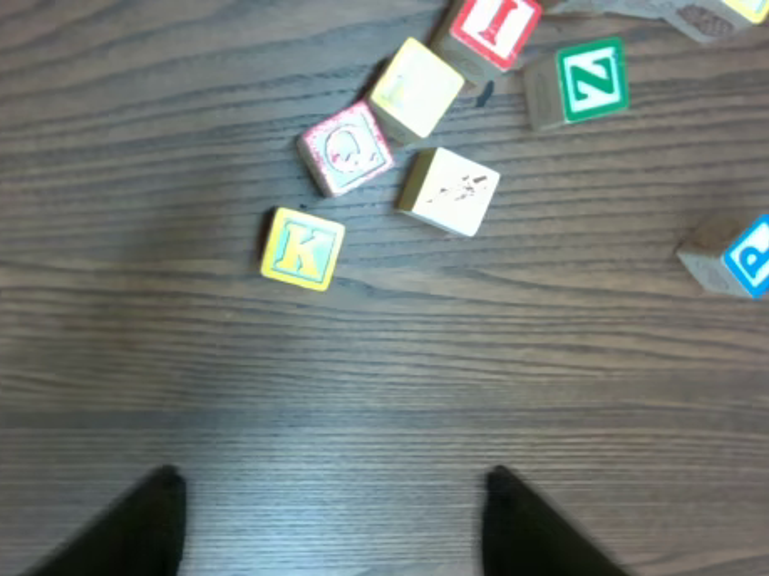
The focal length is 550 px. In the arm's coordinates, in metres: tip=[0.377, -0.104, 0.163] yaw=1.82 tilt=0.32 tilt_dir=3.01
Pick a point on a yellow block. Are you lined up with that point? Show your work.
Yellow block: pixel (307, 236)
Where the gripper would land: (278, 317)
Offset right in the picture ≈ 0.011 m
Offset up in the picture ≈ 0.039 m
Picture right, in the arm's axes = (cos(yaw), sin(yaw)) = (cos(1.82), sin(1.82)) = (-0.247, 0.969)
Picture up, in the arm's axes = (-sin(yaw), cos(yaw)) = (-0.969, -0.247)
Move = offset right × picture right + offset up × picture up = 0.011 × (-0.247, 0.969) + 0.039 × (-0.969, -0.247) = (-0.041, 0.001) m
Target = tip + move = (0.377, -0.104) + (-0.041, 0.001) = (0.336, -0.103) m
Length of the move = √((-0.041)² + 0.001²) = 0.041 m
Lined up (within 0.02 m)? 0.041 ≥ 0.02, so no
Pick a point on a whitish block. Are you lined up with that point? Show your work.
Whitish block: pixel (451, 185)
Where the gripper would land: (278, 317)
Offset right in the picture ≈ 0.072 m
Offset up in the picture ≈ 0.062 m
Picture right, in the arm's axes = (cos(yaw), sin(yaw)) = (cos(1.82), sin(1.82)) = (-0.247, 0.969)
Picture up, in the arm's axes = (-sin(yaw), cos(yaw)) = (-0.969, -0.247)
Move = offset right × picture right + offset up × picture up = 0.072 × (-0.247, 0.969) + 0.062 × (-0.969, -0.247) = (-0.078, 0.054) m
Target = tip + move = (0.377, -0.104) + (-0.078, 0.054) = (0.299, -0.050) m
Length of the move = √((-0.078)² + 0.054²) = 0.095 m
Lined up (within 0.02 m)? 0.095 ≥ 0.02, so no
